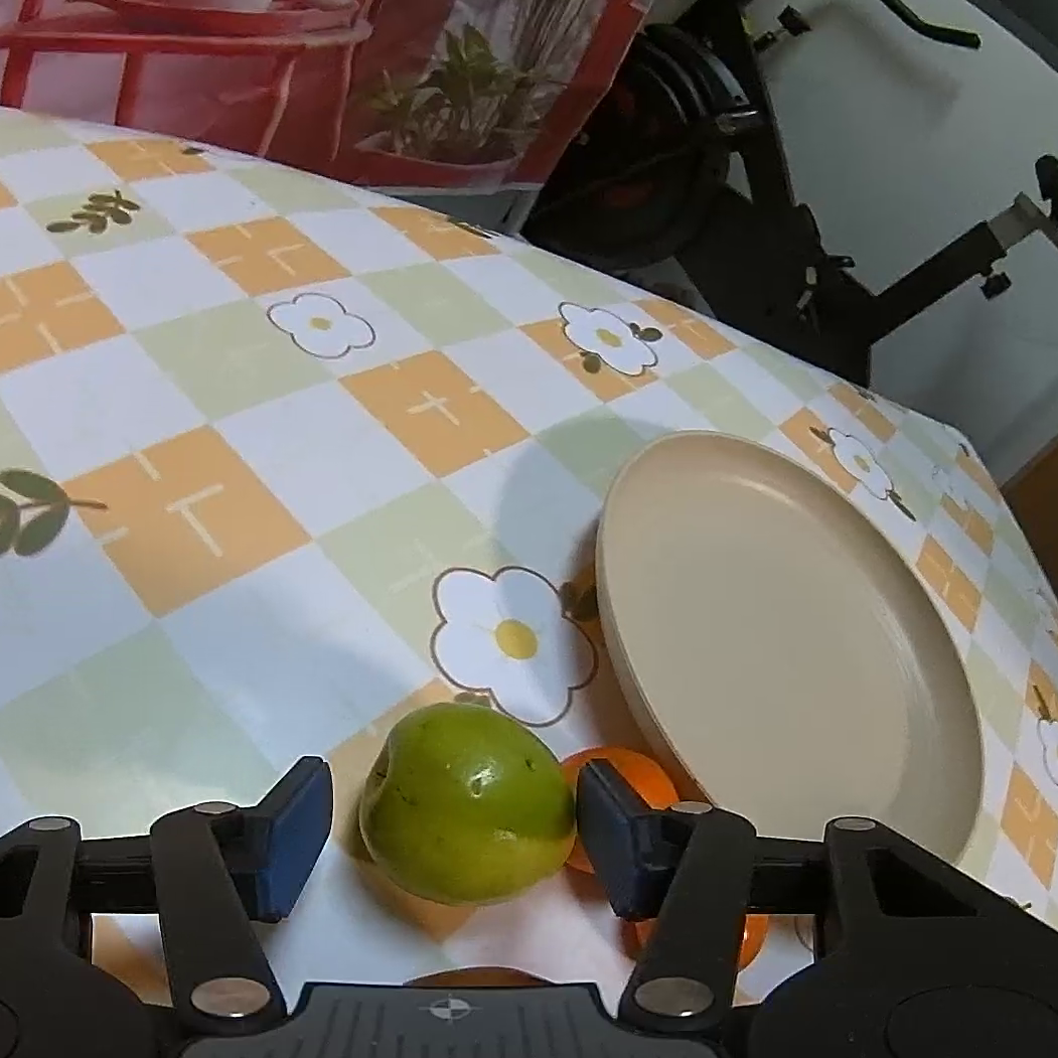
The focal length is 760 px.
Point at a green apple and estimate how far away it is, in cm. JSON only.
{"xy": [464, 800], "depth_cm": 14.8}
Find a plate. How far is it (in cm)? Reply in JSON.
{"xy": [788, 669], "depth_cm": 26.6}
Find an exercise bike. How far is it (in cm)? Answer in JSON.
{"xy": [643, 192], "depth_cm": 115.5}
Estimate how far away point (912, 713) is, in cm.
28.1
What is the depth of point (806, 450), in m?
0.381
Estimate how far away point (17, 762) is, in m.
0.154
